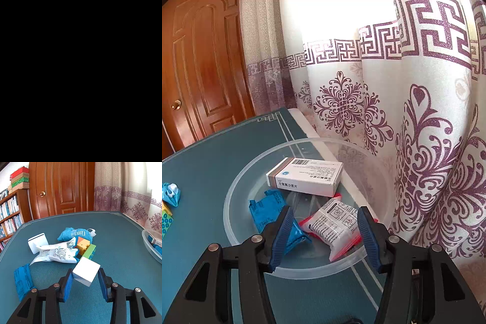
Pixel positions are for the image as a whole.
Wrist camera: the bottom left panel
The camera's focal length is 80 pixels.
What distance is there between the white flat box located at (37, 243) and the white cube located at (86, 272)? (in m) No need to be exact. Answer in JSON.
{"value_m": 0.18}
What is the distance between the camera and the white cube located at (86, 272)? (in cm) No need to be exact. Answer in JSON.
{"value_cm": 10}
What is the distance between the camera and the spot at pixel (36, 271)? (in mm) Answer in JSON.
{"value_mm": 171}
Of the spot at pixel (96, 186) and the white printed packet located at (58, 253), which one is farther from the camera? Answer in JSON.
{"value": "spot at pixel (96, 186)"}
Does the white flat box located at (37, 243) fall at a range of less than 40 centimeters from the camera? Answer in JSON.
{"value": true}
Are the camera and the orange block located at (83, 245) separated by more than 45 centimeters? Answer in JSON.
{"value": false}
